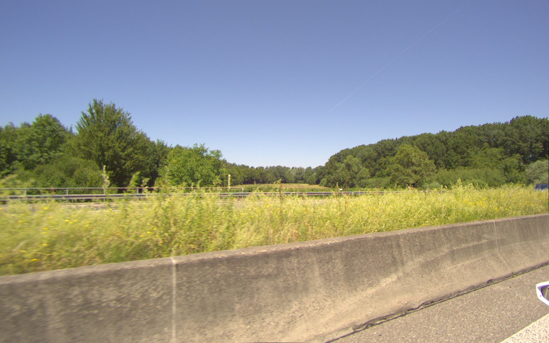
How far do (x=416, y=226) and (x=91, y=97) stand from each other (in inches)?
1611

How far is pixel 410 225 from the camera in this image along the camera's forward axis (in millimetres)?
4230

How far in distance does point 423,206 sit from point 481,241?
0.96m

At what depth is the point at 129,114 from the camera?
37620mm

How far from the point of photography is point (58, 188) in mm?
20570

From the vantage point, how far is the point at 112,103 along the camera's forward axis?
35593mm

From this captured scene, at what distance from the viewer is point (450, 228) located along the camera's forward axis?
4036mm

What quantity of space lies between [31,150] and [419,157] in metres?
77.1

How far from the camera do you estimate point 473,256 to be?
4.25 m

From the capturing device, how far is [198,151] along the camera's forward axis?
28418mm

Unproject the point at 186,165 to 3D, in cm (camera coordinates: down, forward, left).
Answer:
(-76, 2612, 837)

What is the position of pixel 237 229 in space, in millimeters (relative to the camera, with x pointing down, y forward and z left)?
(593, 3119, 433)

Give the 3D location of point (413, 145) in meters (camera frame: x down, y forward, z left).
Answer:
(-7.15, 76.12, -36.96)

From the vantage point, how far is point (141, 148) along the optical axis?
37.6 metres

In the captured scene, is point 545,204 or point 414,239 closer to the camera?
point 414,239

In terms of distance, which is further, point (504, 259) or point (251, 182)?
point (251, 182)

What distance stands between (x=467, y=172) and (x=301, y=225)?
91.5 m

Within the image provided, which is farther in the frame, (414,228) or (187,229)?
(414,228)

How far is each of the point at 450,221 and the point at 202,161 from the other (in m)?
25.3

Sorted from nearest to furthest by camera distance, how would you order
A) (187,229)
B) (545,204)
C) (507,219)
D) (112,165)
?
(187,229) < (507,219) < (545,204) < (112,165)

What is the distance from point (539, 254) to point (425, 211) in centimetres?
249

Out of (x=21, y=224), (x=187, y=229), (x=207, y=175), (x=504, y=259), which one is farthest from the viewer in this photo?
(x=207, y=175)

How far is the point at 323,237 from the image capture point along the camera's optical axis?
343cm
